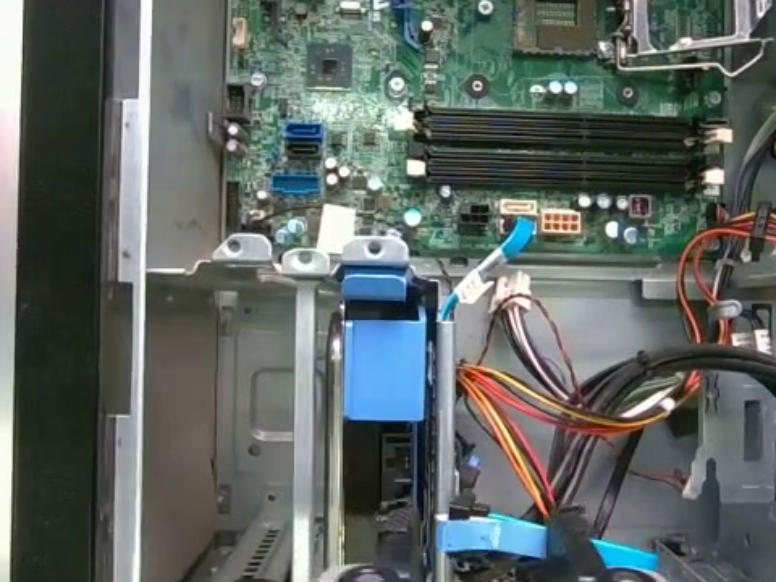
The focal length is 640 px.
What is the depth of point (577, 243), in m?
0.315
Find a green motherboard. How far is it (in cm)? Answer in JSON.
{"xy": [424, 84], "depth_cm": 31.2}
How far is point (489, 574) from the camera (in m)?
0.282
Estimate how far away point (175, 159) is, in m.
0.242
